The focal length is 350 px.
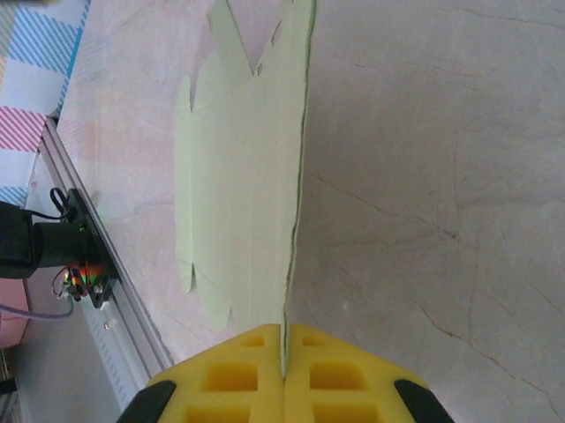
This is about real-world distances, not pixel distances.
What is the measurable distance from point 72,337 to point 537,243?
61.0 cm

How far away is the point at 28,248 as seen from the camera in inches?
16.64

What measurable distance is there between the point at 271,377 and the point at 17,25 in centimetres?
72.1

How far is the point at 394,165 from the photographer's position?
0.214 m

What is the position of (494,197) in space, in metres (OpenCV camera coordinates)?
(0.112, -0.008, 0.179)

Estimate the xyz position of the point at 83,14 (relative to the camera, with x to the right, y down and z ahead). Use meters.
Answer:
(-0.333, -0.339, 0.587)

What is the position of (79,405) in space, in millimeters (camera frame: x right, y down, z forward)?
(-300, 292, 518)

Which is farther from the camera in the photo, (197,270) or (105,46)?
(105,46)

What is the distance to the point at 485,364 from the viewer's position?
0.587 ft

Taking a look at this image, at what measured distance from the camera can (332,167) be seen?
9.57 inches

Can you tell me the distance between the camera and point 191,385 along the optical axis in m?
0.063

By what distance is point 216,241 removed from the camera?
1.012 ft

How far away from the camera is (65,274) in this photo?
1.675ft

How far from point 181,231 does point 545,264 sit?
0.297 m

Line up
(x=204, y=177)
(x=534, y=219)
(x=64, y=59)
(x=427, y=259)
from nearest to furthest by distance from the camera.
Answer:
(x=534, y=219) < (x=427, y=259) < (x=204, y=177) < (x=64, y=59)

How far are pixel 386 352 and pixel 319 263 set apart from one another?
0.071m

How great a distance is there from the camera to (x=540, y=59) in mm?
168

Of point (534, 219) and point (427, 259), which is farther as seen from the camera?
point (427, 259)

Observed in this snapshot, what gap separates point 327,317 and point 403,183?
105 millimetres

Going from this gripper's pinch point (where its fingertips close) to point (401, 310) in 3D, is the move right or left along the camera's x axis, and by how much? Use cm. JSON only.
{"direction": "right", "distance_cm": 7.3}

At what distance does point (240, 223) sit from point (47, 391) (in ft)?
1.929

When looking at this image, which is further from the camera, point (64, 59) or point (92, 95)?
point (64, 59)

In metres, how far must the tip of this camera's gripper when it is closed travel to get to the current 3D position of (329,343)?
0.019

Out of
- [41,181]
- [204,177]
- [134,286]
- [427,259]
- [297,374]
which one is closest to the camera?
[297,374]

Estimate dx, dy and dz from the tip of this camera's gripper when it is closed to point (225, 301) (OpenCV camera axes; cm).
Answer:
(-4.8, 4.3, 21.1)

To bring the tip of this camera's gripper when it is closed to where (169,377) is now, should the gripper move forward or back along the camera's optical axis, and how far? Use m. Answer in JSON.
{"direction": "back", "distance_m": 0.027}

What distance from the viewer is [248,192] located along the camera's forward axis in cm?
26.9
